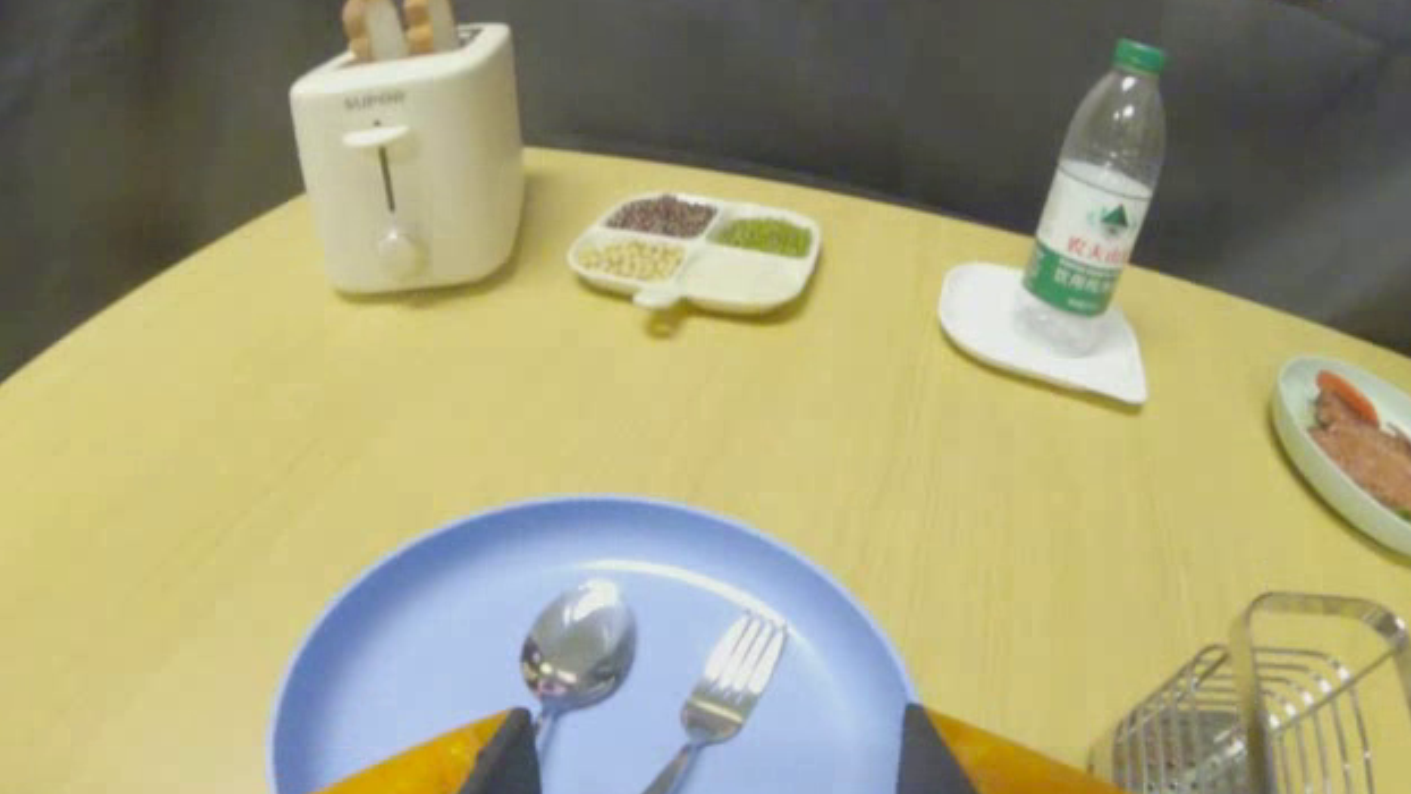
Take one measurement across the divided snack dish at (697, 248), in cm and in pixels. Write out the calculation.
True size ≈ 16.3 cm
Edges: (575, 244), (817, 262)
Size in the image = √((817 − 575)² + (262 − 244)²) = 243 px
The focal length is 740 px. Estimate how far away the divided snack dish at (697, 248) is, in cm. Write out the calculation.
Depth = focal length × true size ÷ size in the image = 740 × 16.3 ÷ 243 = 49.6 cm
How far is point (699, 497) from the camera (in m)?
0.32
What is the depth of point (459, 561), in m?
0.26
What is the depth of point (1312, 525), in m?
0.33
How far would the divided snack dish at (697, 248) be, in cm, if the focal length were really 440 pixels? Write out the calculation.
Depth = focal length × true size ÷ size in the image = 440 × 16.3 ÷ 243 = 29.5 cm
